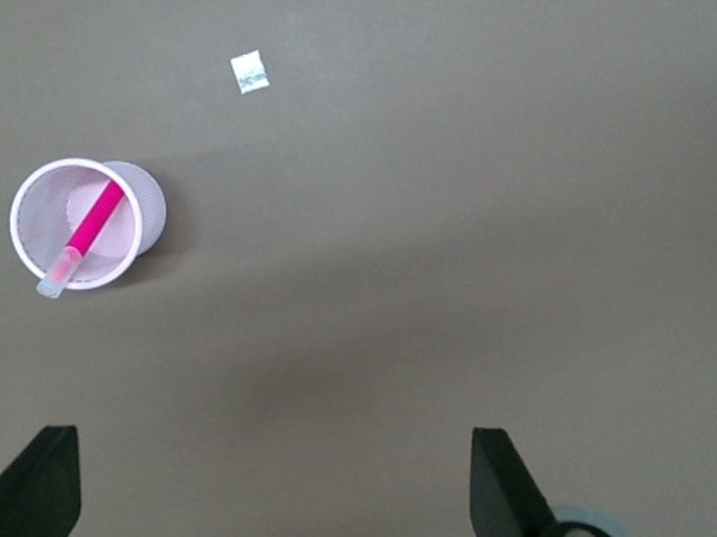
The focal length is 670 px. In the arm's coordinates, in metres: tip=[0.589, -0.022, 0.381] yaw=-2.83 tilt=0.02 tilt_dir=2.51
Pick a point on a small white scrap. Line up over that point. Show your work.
Small white scrap: pixel (250, 74)
Where the gripper would land: (303, 221)
Offset right in the image ≈ -0.040 m
Offset up in the image ≈ 0.120 m
Image right, in the arm's axes = (cos(yaw), sin(yaw)) = (cos(-2.83), sin(-2.83)) = (-0.952, -0.307)
Image up, in the arm's axes = (-sin(yaw), cos(yaw)) = (0.307, -0.952)
Move = offset right * image right + offset up * image up = -0.040 * (-0.952, -0.307) + 0.120 * (0.307, -0.952) = (0.075, -0.102) m
New position = tip + move = (0.589, -0.022) + (0.075, -0.102) = (0.664, -0.124) m
Distance to move = sqrt(0.075^2 + (-0.102)^2) = 0.127 m
Already lined up (within 0.02 m)? 0.127 >= 0.02, so no
